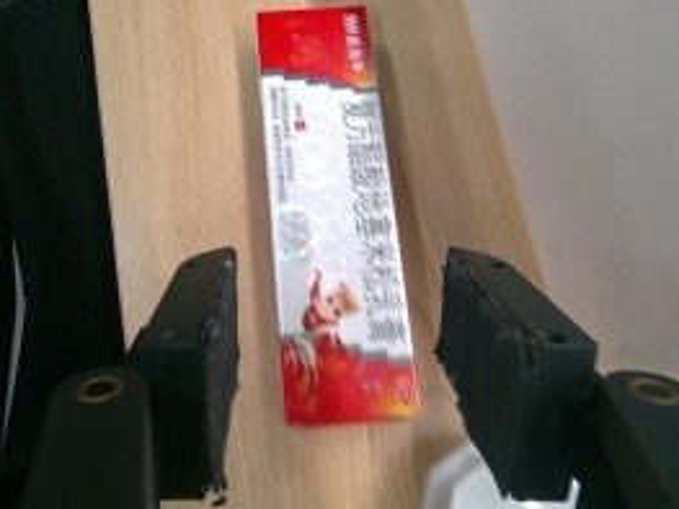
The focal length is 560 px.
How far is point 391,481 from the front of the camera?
18.3 cm

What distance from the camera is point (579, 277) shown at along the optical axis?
0.669 feet

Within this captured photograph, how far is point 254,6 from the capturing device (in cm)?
22.7

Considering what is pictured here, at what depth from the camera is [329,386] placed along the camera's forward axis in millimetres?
166

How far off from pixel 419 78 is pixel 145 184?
0.369 feet

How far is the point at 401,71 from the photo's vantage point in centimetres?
22.3

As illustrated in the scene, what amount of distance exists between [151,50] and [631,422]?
21.3cm

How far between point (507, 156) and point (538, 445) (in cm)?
15.5

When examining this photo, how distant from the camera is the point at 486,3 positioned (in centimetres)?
23.0

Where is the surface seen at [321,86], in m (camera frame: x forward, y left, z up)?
(0.191, 0.006, 0.057)

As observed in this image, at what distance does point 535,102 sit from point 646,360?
101 millimetres

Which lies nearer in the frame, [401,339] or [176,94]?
[401,339]

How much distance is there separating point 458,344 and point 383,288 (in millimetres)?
77

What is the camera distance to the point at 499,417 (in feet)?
0.27

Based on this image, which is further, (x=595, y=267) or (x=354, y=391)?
(x=595, y=267)

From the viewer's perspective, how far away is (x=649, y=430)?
0.06 meters

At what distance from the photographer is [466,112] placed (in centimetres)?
21.9

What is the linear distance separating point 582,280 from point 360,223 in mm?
84

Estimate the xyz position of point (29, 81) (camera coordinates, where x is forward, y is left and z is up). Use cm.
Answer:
(29.0, 16.7, 9.4)

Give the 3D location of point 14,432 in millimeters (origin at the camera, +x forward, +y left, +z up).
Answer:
(243, 149, -81)
